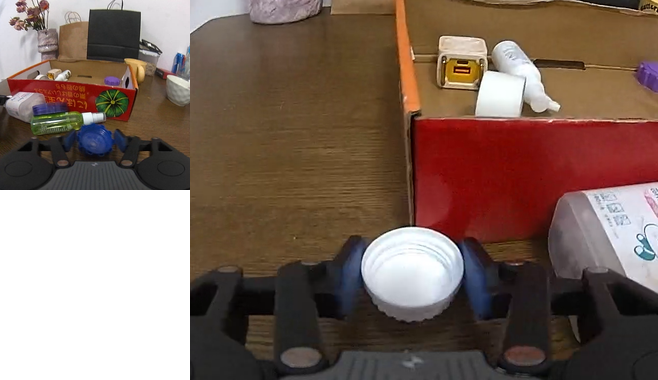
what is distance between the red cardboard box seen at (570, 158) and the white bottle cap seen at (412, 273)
Looks like 0.078 m.
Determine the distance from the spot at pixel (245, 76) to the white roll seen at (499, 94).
My estimate is 0.248 m.
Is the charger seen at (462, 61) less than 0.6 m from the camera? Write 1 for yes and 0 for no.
1
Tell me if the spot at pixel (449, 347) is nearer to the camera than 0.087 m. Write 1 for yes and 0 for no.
0
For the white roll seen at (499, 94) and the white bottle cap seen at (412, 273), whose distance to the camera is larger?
I'd go with the white roll.
